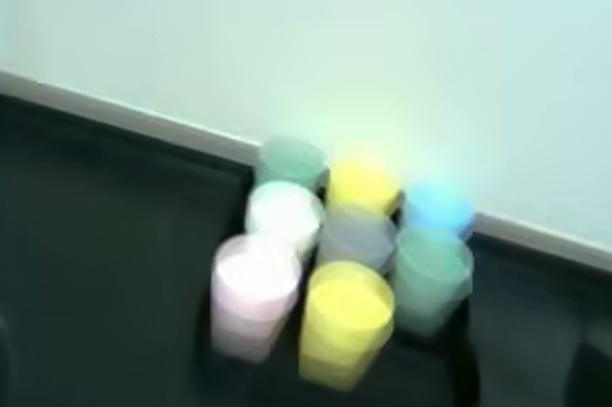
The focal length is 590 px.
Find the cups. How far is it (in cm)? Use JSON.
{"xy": [344, 312], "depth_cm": 51.6}
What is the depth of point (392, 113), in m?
0.639
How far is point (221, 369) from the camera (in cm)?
52.6
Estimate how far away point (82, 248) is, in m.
0.616
